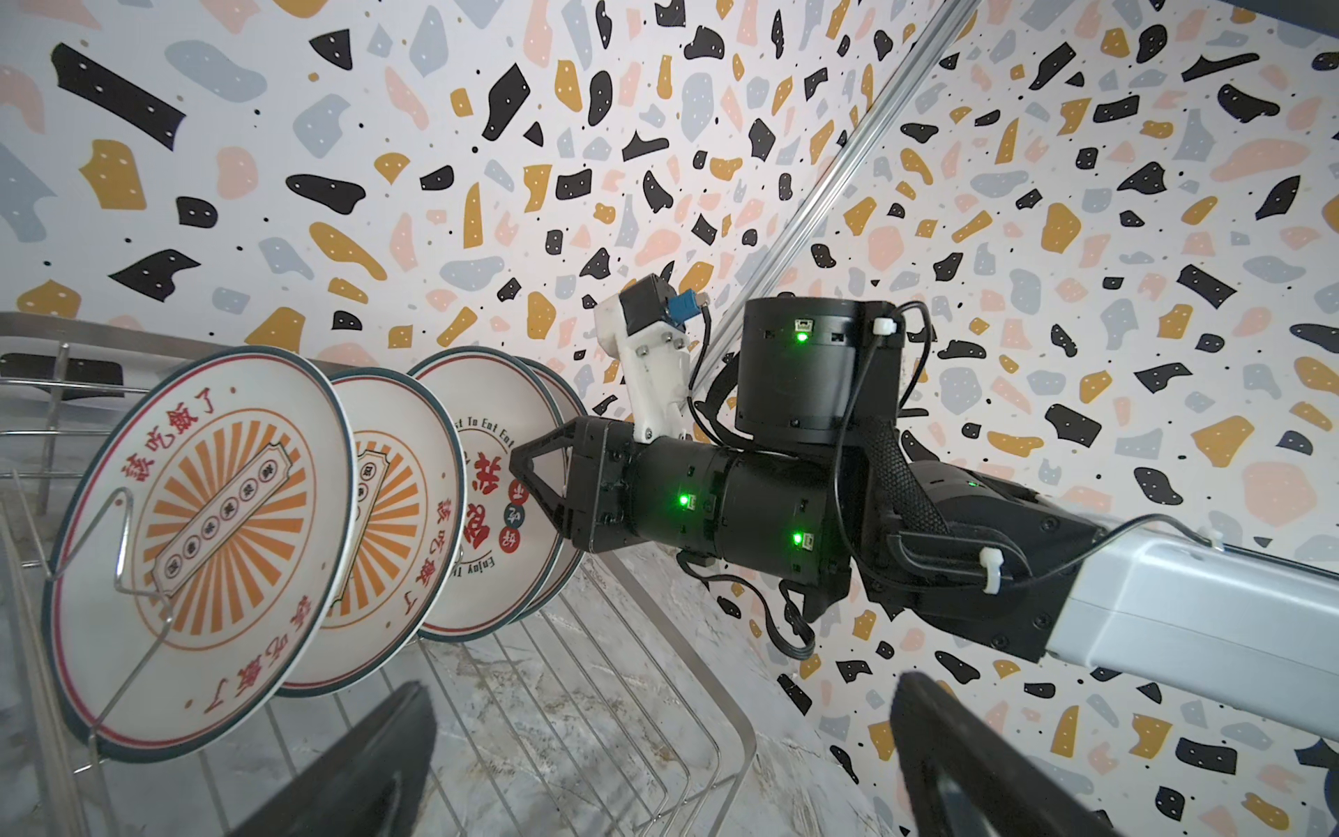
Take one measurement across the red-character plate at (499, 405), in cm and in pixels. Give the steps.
True size ≈ 19.3 cm
Edges: (483, 347), (494, 629)
Size in the image = √((494 - 483)² + (629 - 347)²) = 282 px
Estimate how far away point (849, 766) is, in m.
0.668
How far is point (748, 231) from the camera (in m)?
0.716
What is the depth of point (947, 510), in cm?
19.0
